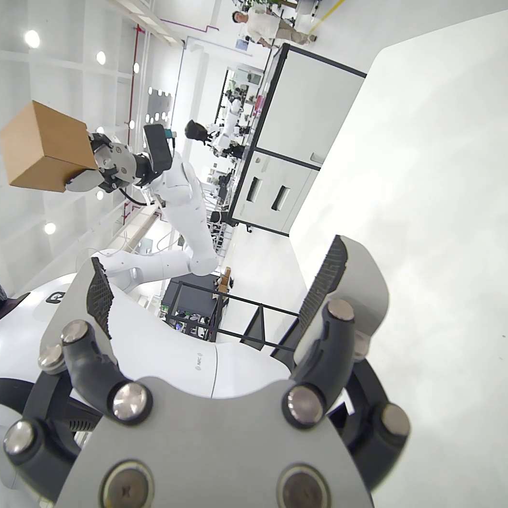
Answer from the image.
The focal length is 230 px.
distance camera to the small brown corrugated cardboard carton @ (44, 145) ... 27 cm
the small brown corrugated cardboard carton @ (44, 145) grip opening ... 11 cm
